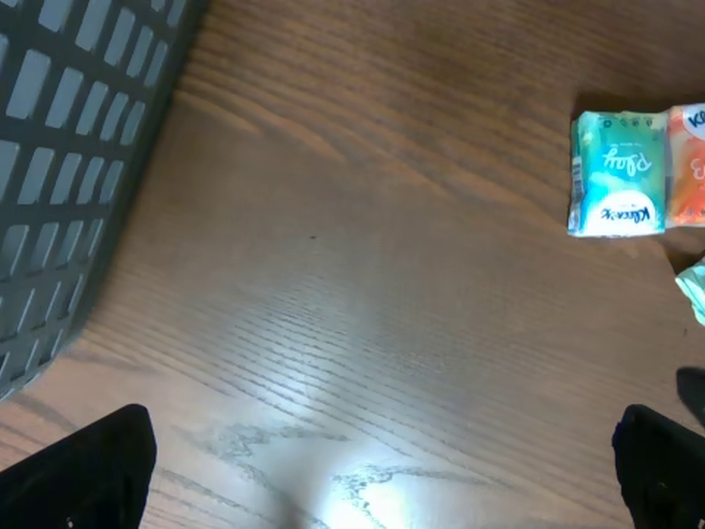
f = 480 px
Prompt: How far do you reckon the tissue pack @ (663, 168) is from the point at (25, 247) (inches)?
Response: 13.5 inches

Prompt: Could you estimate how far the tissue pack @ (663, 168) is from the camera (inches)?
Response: 10.7 inches

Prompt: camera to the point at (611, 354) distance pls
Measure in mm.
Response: 315 millimetres

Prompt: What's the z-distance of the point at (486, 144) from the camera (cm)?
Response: 31.1 centimetres

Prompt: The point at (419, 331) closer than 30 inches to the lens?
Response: yes

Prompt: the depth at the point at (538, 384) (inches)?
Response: 12.7 inches

